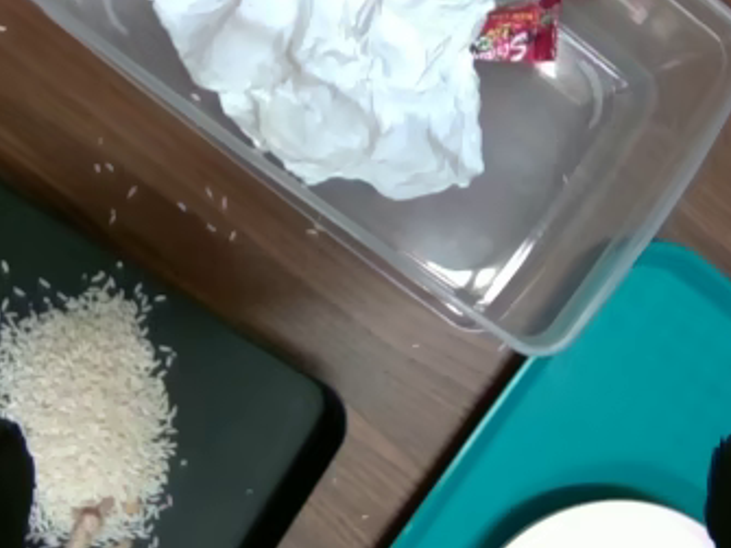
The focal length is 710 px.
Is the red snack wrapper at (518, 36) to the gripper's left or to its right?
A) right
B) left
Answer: A
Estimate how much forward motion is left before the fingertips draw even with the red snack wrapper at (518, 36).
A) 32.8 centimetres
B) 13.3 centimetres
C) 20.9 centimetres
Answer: A
